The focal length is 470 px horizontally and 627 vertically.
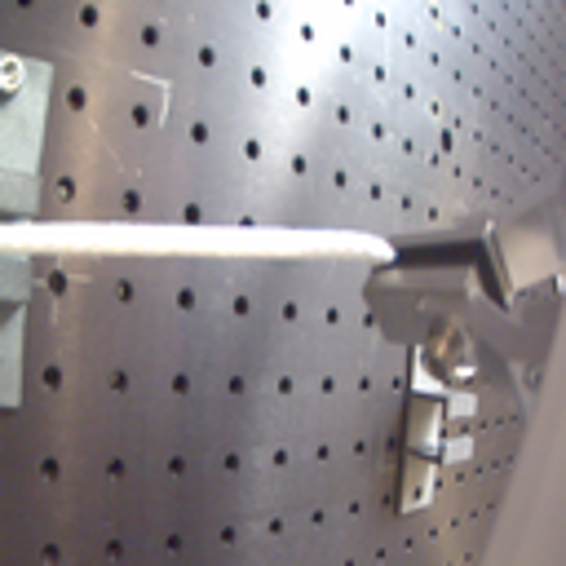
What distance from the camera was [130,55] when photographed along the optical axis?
0.160 m

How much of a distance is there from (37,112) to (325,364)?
0.148 m

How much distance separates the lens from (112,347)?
15.9 cm

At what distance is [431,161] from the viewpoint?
0.273m

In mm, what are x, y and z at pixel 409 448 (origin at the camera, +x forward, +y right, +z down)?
(249, 68, 68)

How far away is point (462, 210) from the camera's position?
0.938 ft

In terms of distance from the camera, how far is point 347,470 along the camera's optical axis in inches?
8.97

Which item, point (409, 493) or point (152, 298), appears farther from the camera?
point (409, 493)

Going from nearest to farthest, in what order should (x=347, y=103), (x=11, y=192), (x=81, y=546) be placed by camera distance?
(x=11, y=192) → (x=81, y=546) → (x=347, y=103)

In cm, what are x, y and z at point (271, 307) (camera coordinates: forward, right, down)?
(20.0, -0.7, 0.7)

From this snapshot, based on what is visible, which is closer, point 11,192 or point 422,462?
point 11,192

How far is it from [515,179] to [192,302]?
0.274 m

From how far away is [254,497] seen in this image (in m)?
0.195

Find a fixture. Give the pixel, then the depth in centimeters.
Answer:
(439, 431), 27.8 centimeters

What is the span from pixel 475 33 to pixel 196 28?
0.731 feet

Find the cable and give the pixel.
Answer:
[201,245]

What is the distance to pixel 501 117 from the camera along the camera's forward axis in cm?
32.2

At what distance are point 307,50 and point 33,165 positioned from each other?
0.428 ft

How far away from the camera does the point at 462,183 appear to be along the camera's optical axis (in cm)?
28.6
